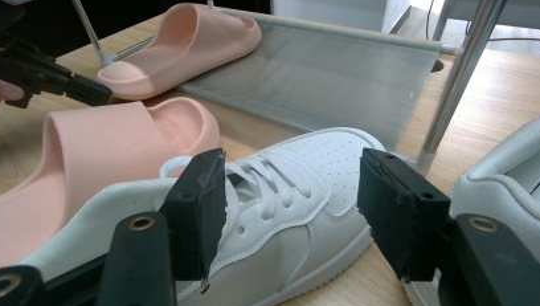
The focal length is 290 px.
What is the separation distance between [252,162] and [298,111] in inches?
6.73

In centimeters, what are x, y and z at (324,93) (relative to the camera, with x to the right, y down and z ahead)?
(6.7, -7.3, 35.3)

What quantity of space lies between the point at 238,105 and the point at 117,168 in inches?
6.67

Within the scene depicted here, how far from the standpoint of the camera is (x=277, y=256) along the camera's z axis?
143 mm

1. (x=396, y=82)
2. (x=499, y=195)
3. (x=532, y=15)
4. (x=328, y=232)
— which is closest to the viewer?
(x=499, y=195)

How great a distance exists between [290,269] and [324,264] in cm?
2.9

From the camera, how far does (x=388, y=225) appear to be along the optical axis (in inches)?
3.25

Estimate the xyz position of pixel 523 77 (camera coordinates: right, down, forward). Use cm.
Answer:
(31.3, -9.3, 35.5)

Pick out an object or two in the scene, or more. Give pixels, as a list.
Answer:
- white lace-up sneaker (279, 213)

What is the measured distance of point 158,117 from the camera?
30.0 centimetres

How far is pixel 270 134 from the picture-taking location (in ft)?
1.015

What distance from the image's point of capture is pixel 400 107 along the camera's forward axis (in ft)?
1.060

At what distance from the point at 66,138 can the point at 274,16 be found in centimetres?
45.5

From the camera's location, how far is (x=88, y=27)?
16.61 inches

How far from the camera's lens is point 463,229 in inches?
2.50

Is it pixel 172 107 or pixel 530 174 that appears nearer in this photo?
pixel 530 174

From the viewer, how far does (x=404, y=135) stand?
293 millimetres

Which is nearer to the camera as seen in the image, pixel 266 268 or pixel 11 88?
pixel 266 268
